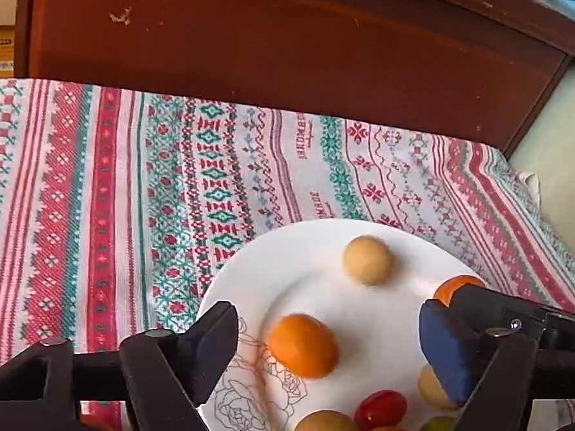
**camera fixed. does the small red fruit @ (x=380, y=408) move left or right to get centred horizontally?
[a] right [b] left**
[b] left

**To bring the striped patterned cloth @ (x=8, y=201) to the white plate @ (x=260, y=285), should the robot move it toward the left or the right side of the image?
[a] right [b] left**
[a] right

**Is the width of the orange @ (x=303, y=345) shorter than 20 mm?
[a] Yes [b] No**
[b] No

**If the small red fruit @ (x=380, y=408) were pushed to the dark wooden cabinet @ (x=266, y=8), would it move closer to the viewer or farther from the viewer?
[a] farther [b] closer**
[a] farther

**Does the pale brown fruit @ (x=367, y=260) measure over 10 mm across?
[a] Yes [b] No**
[a] Yes

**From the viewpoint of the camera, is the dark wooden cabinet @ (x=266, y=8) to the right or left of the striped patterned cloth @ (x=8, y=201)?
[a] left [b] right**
[b] right

